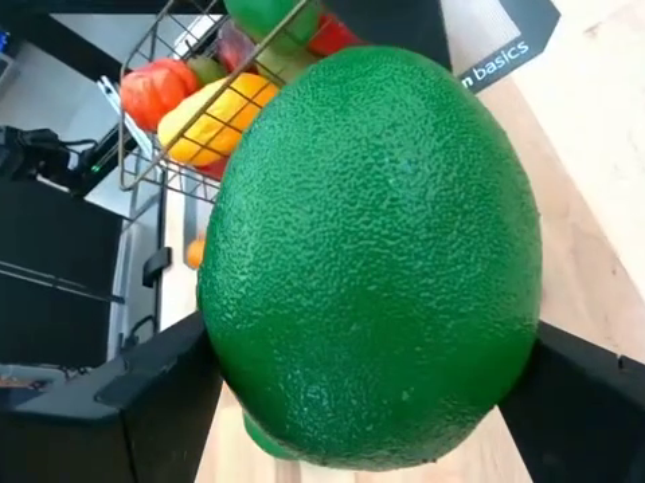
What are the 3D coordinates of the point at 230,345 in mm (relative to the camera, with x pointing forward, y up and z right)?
(78, -19, -17)

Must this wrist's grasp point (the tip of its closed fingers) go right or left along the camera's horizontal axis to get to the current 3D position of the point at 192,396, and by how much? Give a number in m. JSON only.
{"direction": "left", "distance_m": 0.031}

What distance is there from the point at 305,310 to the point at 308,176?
0.071ft

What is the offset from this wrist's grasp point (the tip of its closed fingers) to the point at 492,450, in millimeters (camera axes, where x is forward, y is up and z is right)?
(127, -94, 85)

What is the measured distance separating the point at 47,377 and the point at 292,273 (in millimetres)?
1802

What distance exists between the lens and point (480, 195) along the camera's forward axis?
70mm

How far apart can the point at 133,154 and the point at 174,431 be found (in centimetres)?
71.0

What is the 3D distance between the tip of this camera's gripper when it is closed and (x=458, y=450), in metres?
0.184

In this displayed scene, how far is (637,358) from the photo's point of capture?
0.212 metres

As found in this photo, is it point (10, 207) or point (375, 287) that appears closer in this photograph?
point (375, 287)

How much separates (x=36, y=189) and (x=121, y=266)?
580 mm

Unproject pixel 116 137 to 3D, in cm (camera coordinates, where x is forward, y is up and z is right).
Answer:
(74.1, 18.1, -35.9)

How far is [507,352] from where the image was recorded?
0.075 meters

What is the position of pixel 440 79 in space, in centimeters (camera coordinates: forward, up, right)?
(7.4, 2.8, 2.0)

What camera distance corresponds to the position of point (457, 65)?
343mm

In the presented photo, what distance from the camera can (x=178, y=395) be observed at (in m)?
0.073

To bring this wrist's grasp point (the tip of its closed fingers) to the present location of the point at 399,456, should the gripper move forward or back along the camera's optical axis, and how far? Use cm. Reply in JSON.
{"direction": "back", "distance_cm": 3.0}

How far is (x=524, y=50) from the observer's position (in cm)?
31.0

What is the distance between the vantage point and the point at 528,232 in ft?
0.250

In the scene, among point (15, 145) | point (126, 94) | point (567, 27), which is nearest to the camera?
point (567, 27)

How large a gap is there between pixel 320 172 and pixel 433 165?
0.69 inches

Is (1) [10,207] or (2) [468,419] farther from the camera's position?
(1) [10,207]

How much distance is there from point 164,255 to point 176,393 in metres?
0.479

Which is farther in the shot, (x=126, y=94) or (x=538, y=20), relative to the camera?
(x=126, y=94)

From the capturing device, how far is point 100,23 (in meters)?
0.562

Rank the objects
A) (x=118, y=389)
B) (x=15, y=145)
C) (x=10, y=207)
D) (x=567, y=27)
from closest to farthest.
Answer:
(x=118, y=389), (x=567, y=27), (x=15, y=145), (x=10, y=207)

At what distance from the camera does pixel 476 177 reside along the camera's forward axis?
70 millimetres
